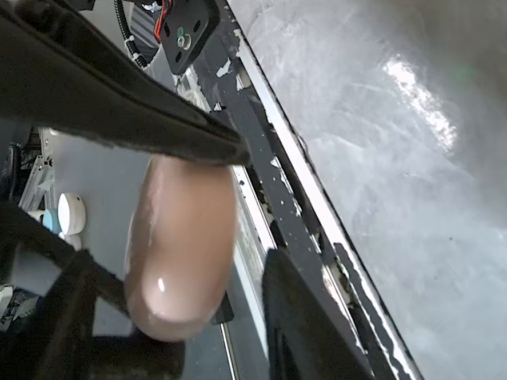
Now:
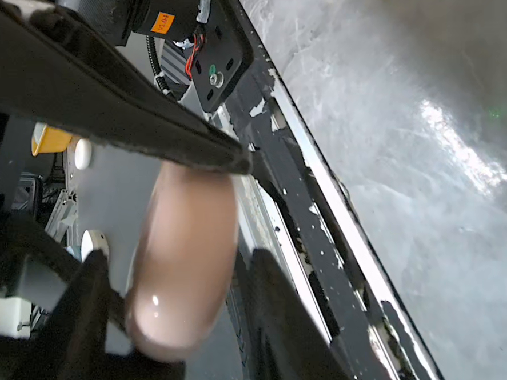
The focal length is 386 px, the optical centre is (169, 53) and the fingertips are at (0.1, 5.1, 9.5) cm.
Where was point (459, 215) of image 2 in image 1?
[404, 161]
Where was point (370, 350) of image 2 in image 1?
[323, 287]
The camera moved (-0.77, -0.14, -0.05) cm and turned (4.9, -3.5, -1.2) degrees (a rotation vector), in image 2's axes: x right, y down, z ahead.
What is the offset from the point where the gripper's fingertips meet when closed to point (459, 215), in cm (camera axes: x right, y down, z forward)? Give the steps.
Same point in image 1: (404, 161)
Lens distortion: small
Corrected for the turn = (404, 161) rotated by (-4.9, 3.5, 1.2) degrees = (442, 208)
Disparity in x = 442 - 459 = -17 px
Pixels from centre = 442 - 169 = 273 px
Depth = (focal length · move right - pixels from centre · move ahead) / disparity = (386 · (-0.77) - 273 · (-0.05)) / (-17) = (-297.22 - (-13.65)) / (-17) = -283.57 / (-17) = 16.7 cm
Right of the camera ≈ 12.6 cm
Down from the camera ≈ 6.5 cm
From the fingertips = (right, down, depth) - fingertips = (12.6, 6.5, 16.7) - (0.1, 5.1, 9.5) = (12.5, 1.4, 7.2) cm
Between the fingers? no
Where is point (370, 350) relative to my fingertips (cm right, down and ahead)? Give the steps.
Same point in image 1: (323, 287)
Lens distortion: small, but non-square pixels can throw off triangulation
Depth by eye ≈ 18.8 cm
Right of the camera ≈ 9.8 cm
Down from the camera ≈ 13.5 cm
From the fingertips = (right, down, depth) - fingertips = (9.8, 13.5, 18.8) - (0.1, 5.1, 9.5) = (9.7, 8.4, 9.3) cm
Between the fingers? no
